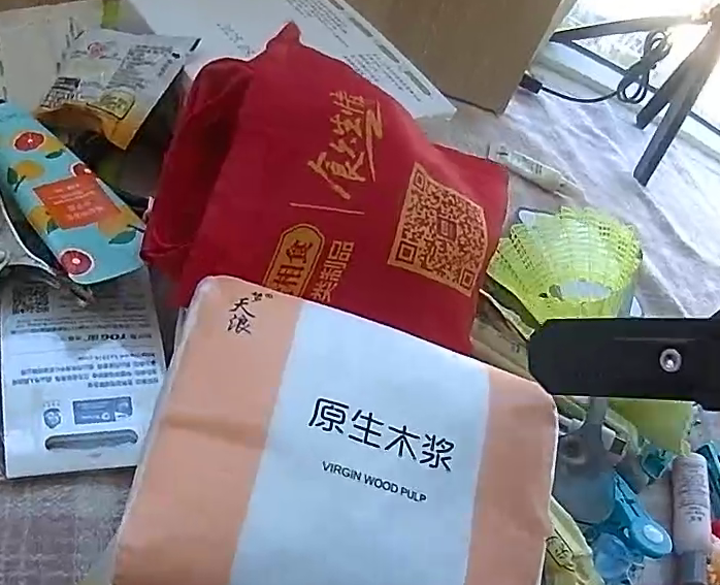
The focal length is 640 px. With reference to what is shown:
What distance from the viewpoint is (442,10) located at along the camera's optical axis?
15.19 inches

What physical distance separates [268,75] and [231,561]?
14.3 cm

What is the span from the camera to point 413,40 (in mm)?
396

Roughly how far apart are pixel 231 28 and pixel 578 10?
42.6 cm

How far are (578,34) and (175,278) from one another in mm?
507

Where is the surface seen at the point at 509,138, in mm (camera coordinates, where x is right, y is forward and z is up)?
(104, 432, 112)

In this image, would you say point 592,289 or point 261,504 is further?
point 592,289

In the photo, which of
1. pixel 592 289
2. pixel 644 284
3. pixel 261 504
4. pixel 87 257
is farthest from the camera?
pixel 644 284

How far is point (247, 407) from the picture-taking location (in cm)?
14.6

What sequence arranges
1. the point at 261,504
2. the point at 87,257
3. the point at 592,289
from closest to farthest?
the point at 261,504 → the point at 87,257 → the point at 592,289

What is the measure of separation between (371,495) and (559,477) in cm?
12.2

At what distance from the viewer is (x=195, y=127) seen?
0.192m

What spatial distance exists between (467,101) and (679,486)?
290 mm

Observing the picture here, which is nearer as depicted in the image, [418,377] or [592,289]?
[418,377]

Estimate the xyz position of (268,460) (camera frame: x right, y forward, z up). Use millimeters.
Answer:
(-21, 140, -38)

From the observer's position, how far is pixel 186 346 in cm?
15.2

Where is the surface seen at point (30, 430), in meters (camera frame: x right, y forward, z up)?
(-0.098, 0.167, -0.037)

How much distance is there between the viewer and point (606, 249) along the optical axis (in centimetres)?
24.9

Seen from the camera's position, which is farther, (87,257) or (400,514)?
(87,257)

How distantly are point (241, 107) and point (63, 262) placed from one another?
0.072m

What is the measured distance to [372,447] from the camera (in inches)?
5.81

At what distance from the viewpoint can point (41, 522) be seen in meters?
0.156

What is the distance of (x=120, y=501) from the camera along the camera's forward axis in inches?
6.71
